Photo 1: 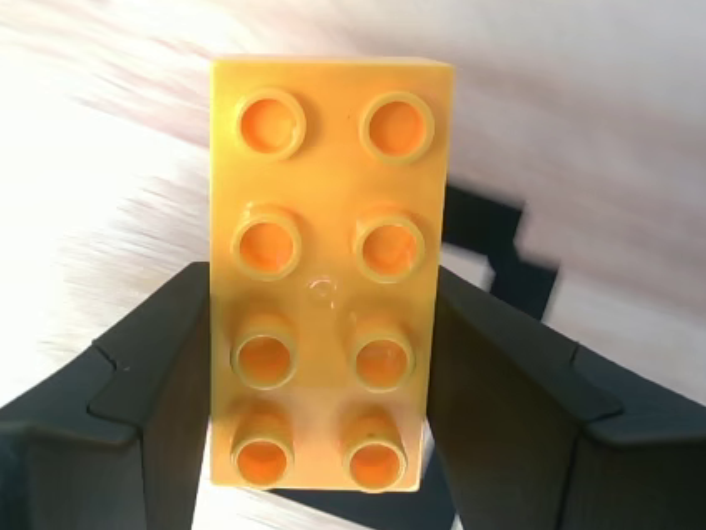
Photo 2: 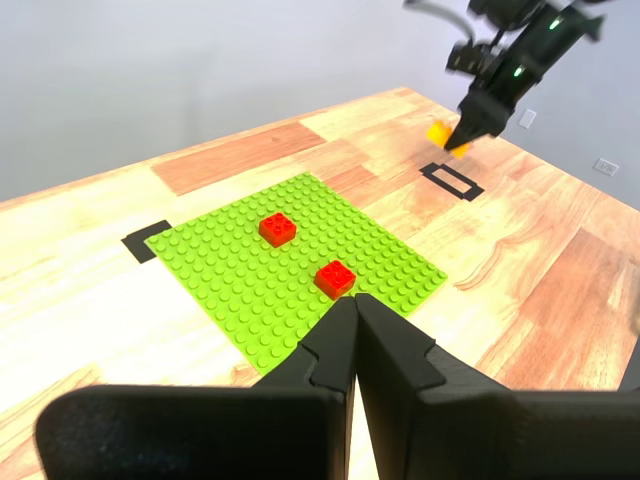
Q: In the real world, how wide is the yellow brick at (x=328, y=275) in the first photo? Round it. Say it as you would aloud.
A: three centimetres
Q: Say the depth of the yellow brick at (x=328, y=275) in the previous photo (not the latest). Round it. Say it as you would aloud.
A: nine centimetres
